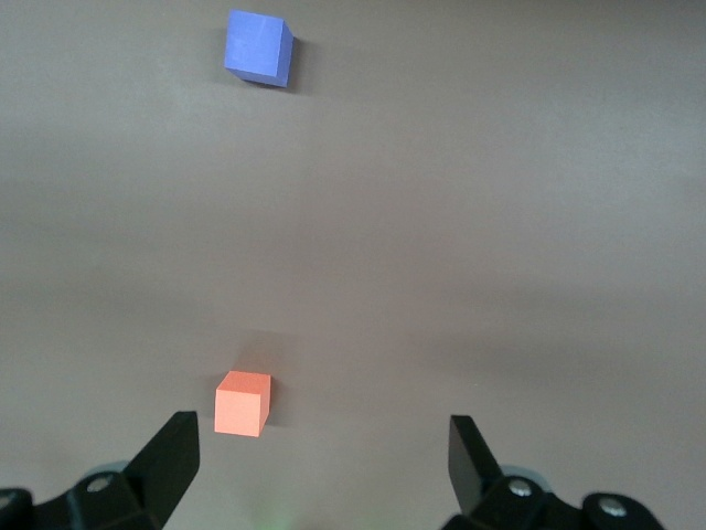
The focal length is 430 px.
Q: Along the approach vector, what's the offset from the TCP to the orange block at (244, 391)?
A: 0.39 meters.
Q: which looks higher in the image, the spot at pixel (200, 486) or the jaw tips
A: The jaw tips.
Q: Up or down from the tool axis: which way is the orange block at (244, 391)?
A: Down.
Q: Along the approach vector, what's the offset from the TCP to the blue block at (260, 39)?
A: 0.33 meters.
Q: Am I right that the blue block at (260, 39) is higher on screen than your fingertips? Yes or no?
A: Yes.
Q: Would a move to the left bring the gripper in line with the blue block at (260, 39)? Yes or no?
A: Yes.
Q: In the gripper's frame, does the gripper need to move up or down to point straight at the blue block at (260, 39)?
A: Up.
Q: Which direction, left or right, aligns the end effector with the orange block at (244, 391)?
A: Left.
